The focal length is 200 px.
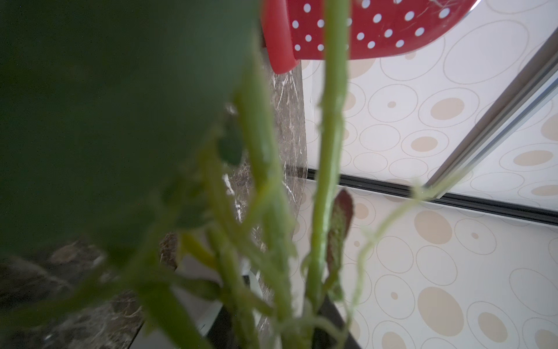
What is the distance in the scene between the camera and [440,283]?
1.819 ft

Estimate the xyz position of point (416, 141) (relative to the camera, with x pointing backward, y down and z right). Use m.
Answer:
(-0.532, -0.085, 0.384)

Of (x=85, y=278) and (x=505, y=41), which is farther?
(x=505, y=41)

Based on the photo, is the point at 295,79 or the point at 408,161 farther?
the point at 408,161

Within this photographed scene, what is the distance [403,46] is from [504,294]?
731 mm

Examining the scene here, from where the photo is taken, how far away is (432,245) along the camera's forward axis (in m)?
0.605

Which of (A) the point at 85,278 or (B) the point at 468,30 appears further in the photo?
(B) the point at 468,30

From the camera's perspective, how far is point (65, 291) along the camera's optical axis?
0.282ft

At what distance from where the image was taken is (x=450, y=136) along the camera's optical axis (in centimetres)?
49.1

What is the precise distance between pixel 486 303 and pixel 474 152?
1.261ft

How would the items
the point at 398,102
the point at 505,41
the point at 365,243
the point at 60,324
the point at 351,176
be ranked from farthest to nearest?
the point at 351,176, the point at 365,243, the point at 398,102, the point at 505,41, the point at 60,324

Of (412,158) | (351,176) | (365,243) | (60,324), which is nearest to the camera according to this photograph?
(60,324)

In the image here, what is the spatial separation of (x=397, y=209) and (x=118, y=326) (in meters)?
0.757

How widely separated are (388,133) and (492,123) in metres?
0.197

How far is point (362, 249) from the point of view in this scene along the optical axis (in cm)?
62.8

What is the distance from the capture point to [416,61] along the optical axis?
1.272 ft

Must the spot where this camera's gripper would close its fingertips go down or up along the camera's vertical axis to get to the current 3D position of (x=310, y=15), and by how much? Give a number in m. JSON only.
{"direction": "up", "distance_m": 0.184}

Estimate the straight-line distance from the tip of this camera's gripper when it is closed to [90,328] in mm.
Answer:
96

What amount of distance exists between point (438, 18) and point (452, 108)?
1.269ft

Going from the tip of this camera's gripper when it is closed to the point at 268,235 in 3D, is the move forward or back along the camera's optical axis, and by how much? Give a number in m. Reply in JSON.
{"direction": "back", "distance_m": 0.032}

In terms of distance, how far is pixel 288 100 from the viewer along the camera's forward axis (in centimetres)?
35.6

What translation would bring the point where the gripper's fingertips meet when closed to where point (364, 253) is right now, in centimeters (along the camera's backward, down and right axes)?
(-52.7, 18.5, 28.3)

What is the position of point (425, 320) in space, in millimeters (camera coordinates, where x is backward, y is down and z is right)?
(-520, 365, 401)

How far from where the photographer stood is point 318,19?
0.175 meters

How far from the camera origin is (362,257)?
61.7 centimetres

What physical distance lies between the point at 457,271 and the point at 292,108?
0.649 m

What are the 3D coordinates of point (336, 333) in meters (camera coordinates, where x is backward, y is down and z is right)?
(-0.061, 0.046, 0.019)
